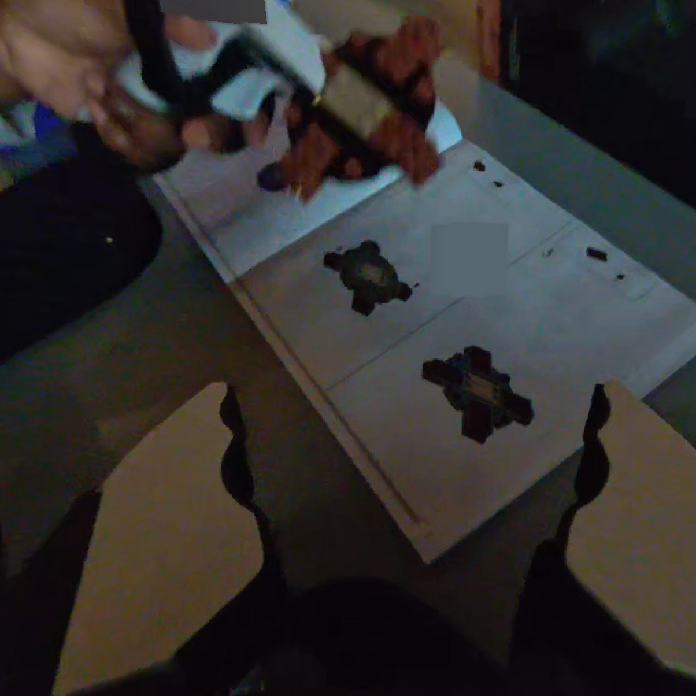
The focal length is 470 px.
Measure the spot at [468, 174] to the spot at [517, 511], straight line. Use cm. 20.9 centimeters
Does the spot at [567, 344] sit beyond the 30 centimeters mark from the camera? no
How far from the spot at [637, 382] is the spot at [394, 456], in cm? 11.5 centimeters
